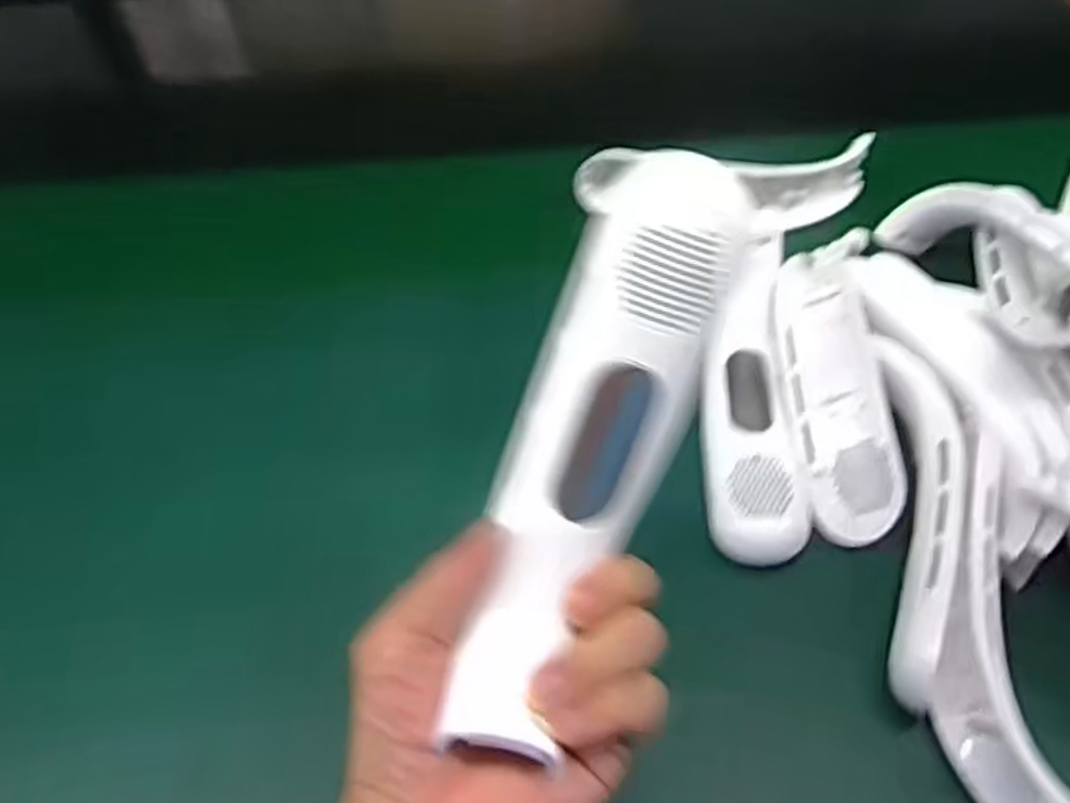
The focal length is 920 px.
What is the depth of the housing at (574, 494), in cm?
30.5
